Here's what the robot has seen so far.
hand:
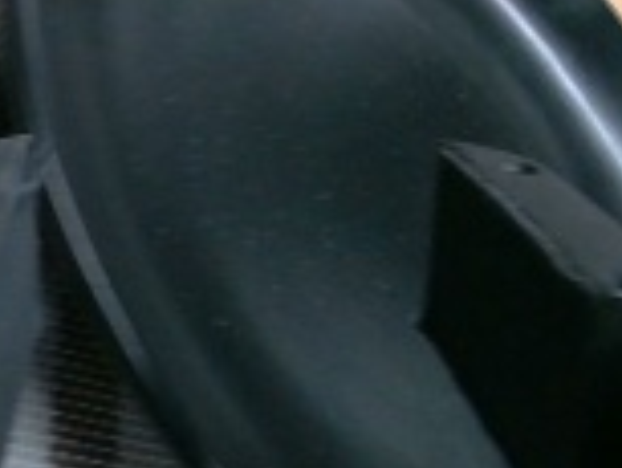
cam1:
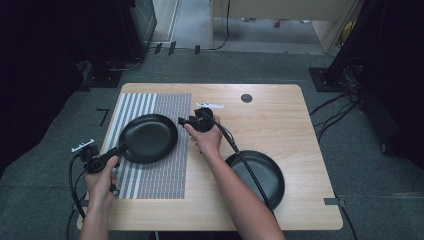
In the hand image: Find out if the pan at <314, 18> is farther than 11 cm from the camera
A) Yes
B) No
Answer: A
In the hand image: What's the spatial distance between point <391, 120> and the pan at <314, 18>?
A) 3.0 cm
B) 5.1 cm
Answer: A
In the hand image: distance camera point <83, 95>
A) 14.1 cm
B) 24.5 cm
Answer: A
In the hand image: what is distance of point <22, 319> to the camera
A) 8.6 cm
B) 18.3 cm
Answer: A
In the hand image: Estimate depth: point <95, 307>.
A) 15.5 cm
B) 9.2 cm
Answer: B
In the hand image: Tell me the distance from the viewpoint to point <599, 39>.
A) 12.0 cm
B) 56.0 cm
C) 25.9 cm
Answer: C
